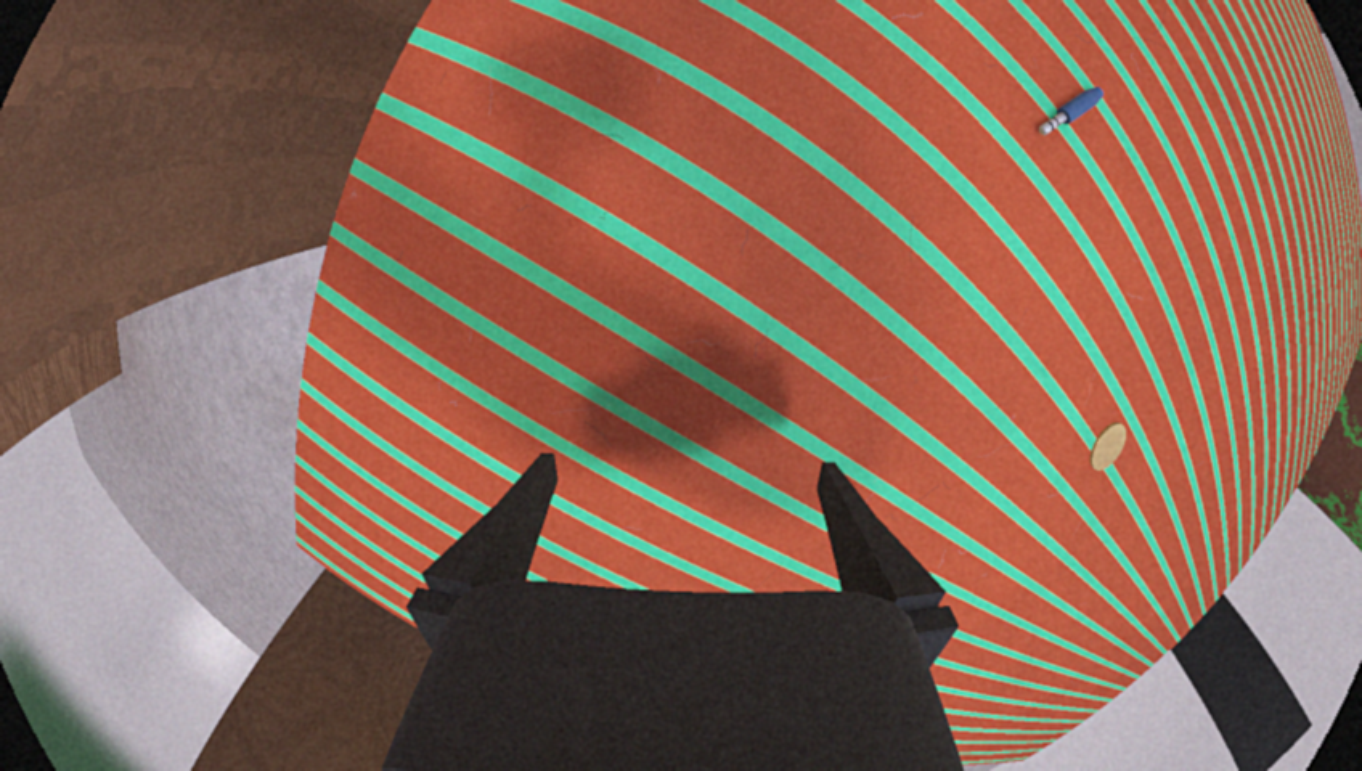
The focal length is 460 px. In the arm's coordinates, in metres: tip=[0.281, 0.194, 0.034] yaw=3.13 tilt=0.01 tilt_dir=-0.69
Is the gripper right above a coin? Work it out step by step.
Coin: pixel (1107, 445)
Where the gripper would land: (690, 416)
Error right in the image: about 0.200 m
Error up in the image: about -0.013 m
Image right, in the arm's axes = (cos(yaw), sin(yaw)) = (cos(3.13), sin(3.13)) = (-1.000, 0.012)
Image up, in the arm's axes = (-sin(yaw), cos(yaw)) = (-0.012, -1.000)
Move = error right * image right + error up * image up = 0.200 * (-1.000, 0.012) + (-0.013) * (-0.012, -1.000) = (-0.200, 0.015) m
Target = tip + move = (0.281, 0.194) + (-0.200, 0.015) = (0.081, 0.209) m
Distance to move = sqrt((-0.200)^2 + 0.015^2) = 0.201 m
Lined up (within 0.02 m)? 0.201 >= 0.02, so no
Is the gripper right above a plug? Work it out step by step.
Plug: pixel (1073, 110)
Where the gripper would land: (690, 416)
Error right in the image: about 0.128 m
Error up in the image: about 0.120 m
Image right, in the arm's axes = (cos(yaw), sin(yaw)) = (cos(3.13), sin(3.13)) = (-1.000, 0.012)
Image up, in the arm's axes = (-sin(yaw), cos(yaw)) = (-0.012, -1.000)
Move = error right * image right + error up * image up = 0.128 * (-1.000, 0.012) + 0.120 * (-0.012, -1.000) = (-0.129, -0.118) m
Target = tip + move = (0.281, 0.194) + (-0.129, -0.118) = (0.152, 0.076) m
Distance to move = sqrt((-0.129)^2 + (-0.118)^2) = 0.175 m
Lined up (within 0.02 m)? 0.175 >= 0.02, so no
